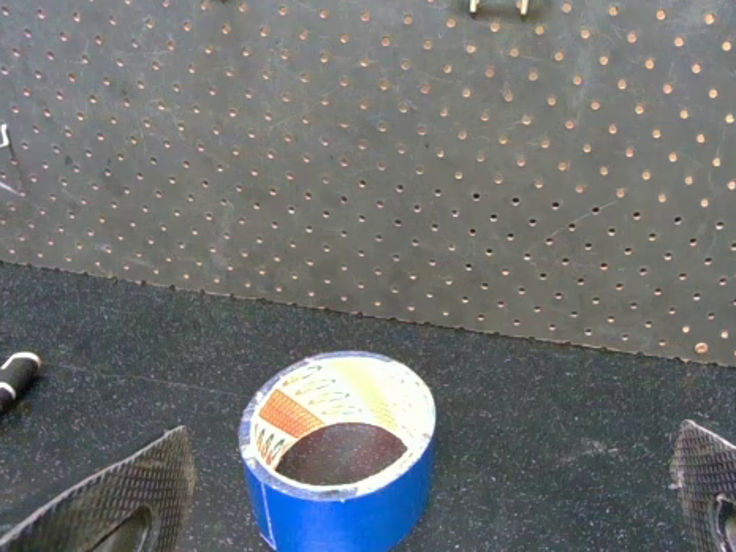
For alignment with the metal hook seen at <5, 141>, the direction of travel is left.
The along-axis distance from the fingertips to the metal hook seen at <5, 141> works out to 30.6 centimeters.
